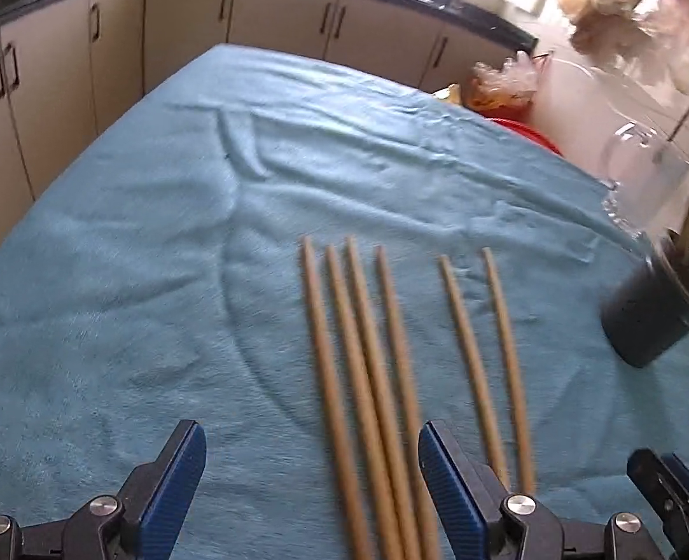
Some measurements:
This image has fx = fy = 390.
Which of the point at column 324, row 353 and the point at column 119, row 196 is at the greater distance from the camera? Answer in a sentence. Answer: Of the point at column 324, row 353 and the point at column 119, row 196, the more distant from the viewpoint is the point at column 119, row 196.
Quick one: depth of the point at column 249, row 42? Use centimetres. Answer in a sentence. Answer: The z-distance from the camera to the point at column 249, row 42 is 124.0 cm.
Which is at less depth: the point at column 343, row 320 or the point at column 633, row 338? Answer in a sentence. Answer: Out of the point at column 343, row 320 and the point at column 633, row 338, closest to the camera is the point at column 343, row 320.
